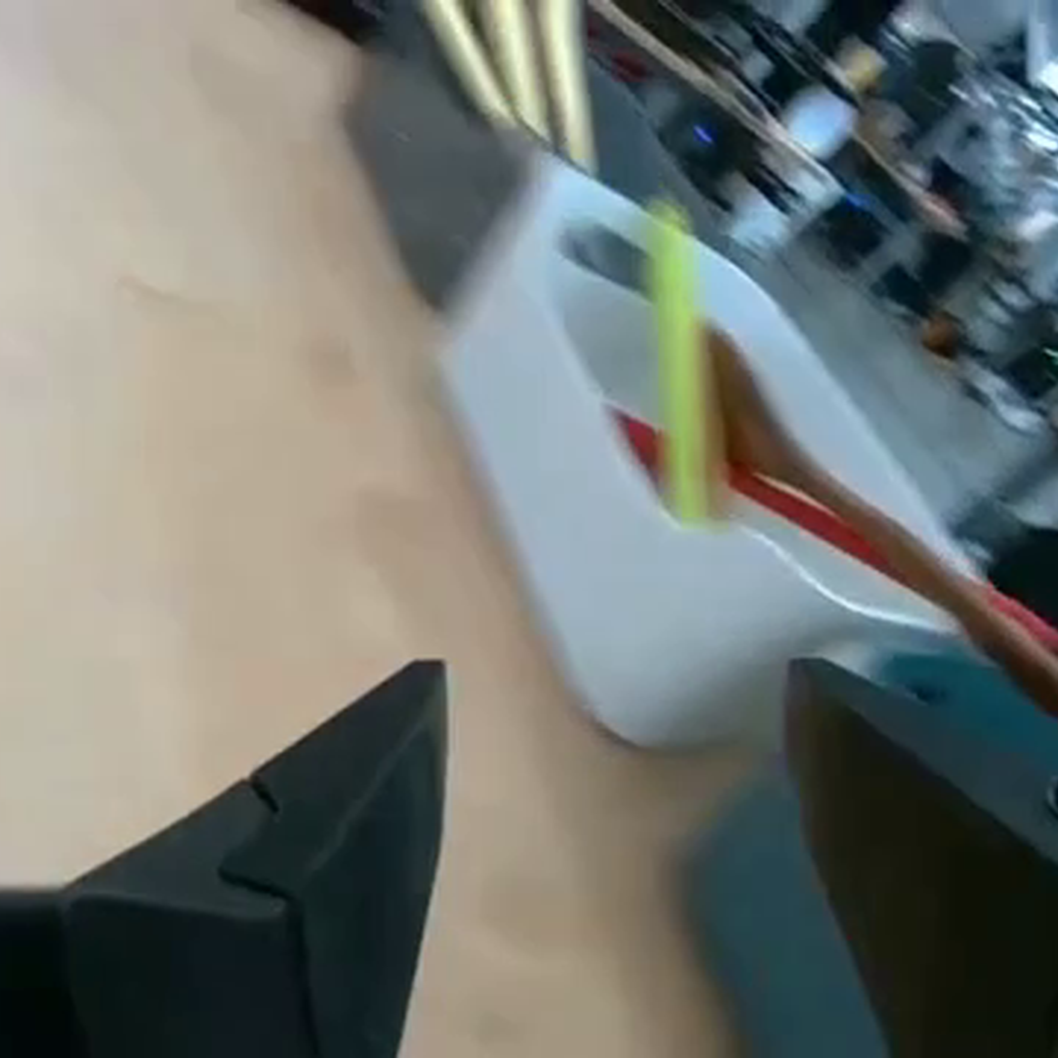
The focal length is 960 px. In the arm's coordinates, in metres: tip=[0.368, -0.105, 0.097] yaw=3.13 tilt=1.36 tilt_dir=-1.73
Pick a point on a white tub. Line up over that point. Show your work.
White tub: pixel (650, 574)
Spot straight below the gripper: below the image
Error right in the image ≈ 0.067 m
Error up in the image ≈ 0.130 m
Image right, in the arm's axes = (cos(yaw), sin(yaw)) = (cos(3.13), sin(3.13)) = (-1.000, 0.012)
Image up, in the arm's axes = (-sin(yaw), cos(yaw)) = (-0.012, -1.000)
Move = error right × image right + error up × image up = 0.067 × (-1.000, 0.012) + 0.130 × (-0.012, -1.000) = (-0.069, -0.129) m
Target = tip + move = (0.368, -0.105) + (-0.069, -0.129) = (0.299, -0.234) m
Length of the move = √((-0.069)² + (-0.129)²) = 0.146 m
Lined up before moving (within 0.02 m)? 0.146 ≥ 0.02, so no
